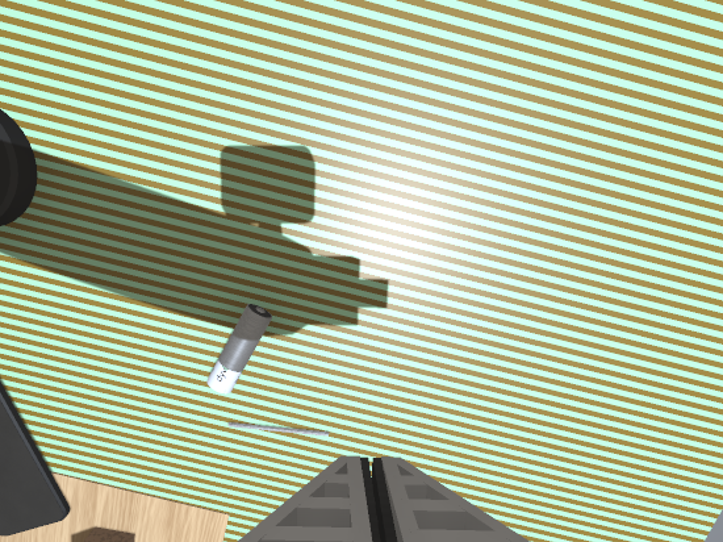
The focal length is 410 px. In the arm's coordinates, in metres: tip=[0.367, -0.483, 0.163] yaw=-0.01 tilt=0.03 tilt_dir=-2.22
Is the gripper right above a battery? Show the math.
Battery: at (239, 349)
Where the gripper would land: (350, 296)
Offset right in the image ≈ -0.082 m
Offset up in the image ≈ -0.037 m
Image right, in the arm's axes = (cos(yaw), sin(yaw)) = (cos(-0.01), sin(-0.01)) = (1.000, -0.010)
Image up, in the arm's axes = (-sin(yaw), cos(yaw)) = (0.010, 1.000)
Move = offset right × image right + offset up × image up = -0.082 × (1.000, -0.010) + (-0.037) × (0.010, 1.000) = (-0.082, -0.036) m
New position = tip + move = (0.367, -0.483) + (-0.082, -0.036) = (0.285, -0.519) m
Length of the move = √((-0.082)² + (-0.036)²) = 0.090 m
Lined up (within 0.02 m)? 0.090 ≥ 0.02, so no
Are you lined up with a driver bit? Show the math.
Driver bit: at (278, 429)
Where the gripper would land: (350, 296)
Offset right in the image ≈ -0.057 m
Offset up in the image ≈ -0.113 m
Image right, in the arm's axes = (cos(yaw), sin(yaw)) = (cos(-0.01), sin(-0.01)) = (1.000, -0.010)
Image up, in the arm's axes = (-sin(yaw), cos(yaw)) = (0.010, 1.000)
Move = offset right × image right + offset up × image up = -0.057 × (1.000, -0.010) + (-0.113) × (0.010, 1.000) = (-0.058, -0.112) m
New position = tip + move = (0.367, -0.483) + (-0.058, -0.112) = (0.309, -0.595) m
Length of the move = √((-0.058)² + (-0.112)²) = 0.126 m
Lined up (within 0.02 m)? 0.126 ≥ 0.02, so no
